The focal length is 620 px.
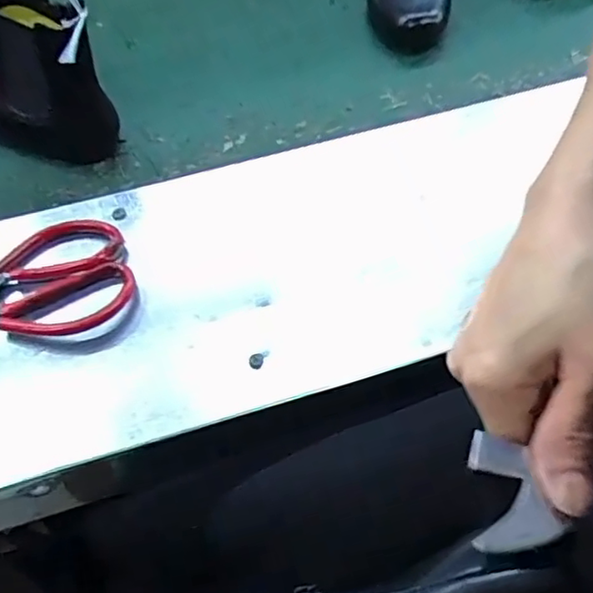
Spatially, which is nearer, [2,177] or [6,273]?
[6,273]

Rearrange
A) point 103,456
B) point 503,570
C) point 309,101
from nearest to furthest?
point 503,570, point 103,456, point 309,101

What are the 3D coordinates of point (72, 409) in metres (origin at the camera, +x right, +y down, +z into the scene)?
(-0.149, 0.075, 0.409)

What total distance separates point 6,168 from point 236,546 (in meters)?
0.413

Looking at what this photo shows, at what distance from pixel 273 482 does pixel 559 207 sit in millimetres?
253

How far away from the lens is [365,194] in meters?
0.577

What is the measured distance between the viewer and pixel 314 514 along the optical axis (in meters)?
0.409

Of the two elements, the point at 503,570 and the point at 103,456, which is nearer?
the point at 503,570

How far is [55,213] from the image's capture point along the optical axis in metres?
0.506

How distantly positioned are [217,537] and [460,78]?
0.501 metres

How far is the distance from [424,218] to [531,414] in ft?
1.207

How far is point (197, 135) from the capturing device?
1.993ft

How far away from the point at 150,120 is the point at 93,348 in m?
0.274

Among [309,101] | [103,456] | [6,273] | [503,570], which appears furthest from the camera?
[309,101]

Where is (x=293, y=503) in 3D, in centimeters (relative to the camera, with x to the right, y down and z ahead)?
(-0.2, 13.9, 40.9)

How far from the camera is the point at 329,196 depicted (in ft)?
1.867

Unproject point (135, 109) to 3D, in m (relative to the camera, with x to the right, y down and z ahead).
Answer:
(-0.160, -0.185, 0.625)

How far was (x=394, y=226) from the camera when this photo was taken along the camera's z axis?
1.946 ft

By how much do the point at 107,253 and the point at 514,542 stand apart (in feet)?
1.158

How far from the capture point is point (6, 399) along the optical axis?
0.419m

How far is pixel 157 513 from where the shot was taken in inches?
16.66

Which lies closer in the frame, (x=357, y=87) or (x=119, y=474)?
(x=119, y=474)

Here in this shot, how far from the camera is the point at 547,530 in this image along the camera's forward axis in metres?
0.230
